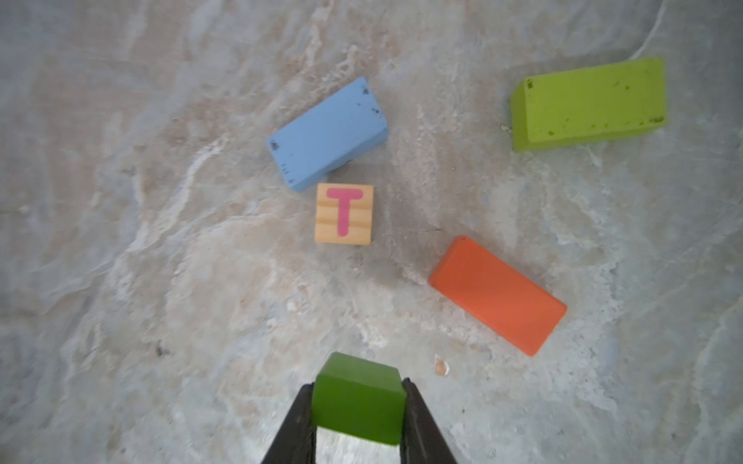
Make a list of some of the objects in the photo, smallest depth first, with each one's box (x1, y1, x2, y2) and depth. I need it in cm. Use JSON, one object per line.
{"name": "lime green block", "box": [312, 352, 407, 445], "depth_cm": 8.1}
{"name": "lime green block", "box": [511, 58, 667, 151], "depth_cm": 12.2}
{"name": "orange block", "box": [429, 236, 567, 356], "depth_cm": 13.0}
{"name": "blue block", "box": [267, 77, 388, 192], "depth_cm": 13.6}
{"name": "wooden letter cube", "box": [315, 183, 374, 245], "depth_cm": 13.9}

